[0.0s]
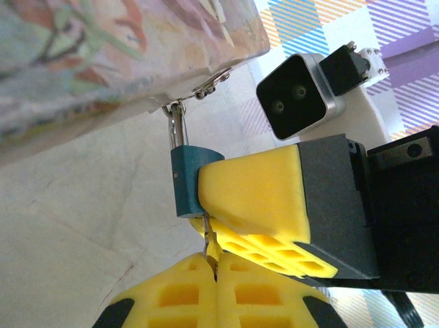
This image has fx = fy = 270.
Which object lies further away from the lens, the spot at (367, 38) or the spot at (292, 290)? The spot at (367, 38)
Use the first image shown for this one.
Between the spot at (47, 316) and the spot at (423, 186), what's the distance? 15.2 cm
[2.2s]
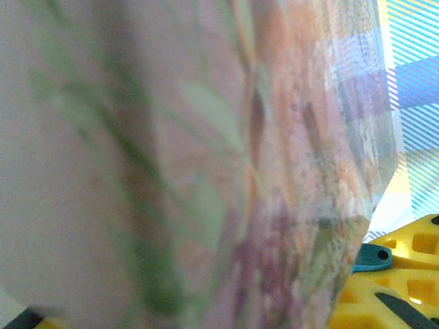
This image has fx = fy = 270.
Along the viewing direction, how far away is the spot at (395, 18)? 53.3 cm
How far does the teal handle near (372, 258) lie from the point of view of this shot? 12.5 cm
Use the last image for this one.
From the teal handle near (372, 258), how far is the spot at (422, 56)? 57.1 cm
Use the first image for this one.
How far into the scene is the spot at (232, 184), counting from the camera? 9.1 cm
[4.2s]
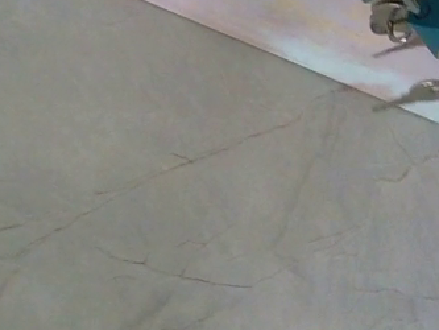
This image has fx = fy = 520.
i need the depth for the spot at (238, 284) 18.5 cm
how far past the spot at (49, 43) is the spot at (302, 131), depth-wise 6.1 cm
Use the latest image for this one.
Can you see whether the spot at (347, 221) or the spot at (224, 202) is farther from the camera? The spot at (347, 221)
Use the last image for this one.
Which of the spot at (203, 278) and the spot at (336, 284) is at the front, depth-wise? The spot at (203, 278)
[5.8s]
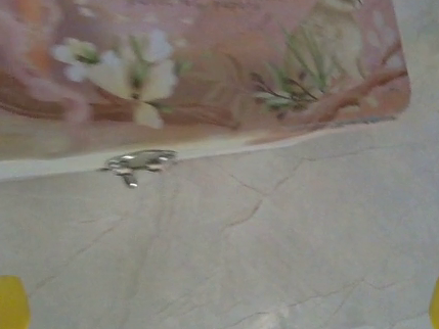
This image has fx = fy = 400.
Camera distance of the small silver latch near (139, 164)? 13.6 cm
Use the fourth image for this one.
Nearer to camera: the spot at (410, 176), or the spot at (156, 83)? The spot at (156, 83)
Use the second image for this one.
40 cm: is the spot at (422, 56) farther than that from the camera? Yes
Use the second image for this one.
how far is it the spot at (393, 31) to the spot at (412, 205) 35.9 cm
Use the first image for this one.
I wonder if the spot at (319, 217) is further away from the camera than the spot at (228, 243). No
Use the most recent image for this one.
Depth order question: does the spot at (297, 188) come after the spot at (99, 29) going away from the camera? Yes
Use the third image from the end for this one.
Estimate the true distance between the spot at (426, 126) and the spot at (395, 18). 22.3 cm
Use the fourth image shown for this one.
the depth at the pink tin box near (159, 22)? 12.9 cm
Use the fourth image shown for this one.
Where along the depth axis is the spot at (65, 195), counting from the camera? 19.0 cm
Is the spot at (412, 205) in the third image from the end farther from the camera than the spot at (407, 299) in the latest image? Yes
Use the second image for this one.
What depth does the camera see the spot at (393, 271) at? 12.3 cm
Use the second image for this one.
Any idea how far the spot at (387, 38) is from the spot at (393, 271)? 58.9 cm
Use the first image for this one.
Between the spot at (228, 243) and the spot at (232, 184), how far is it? 3.2 cm
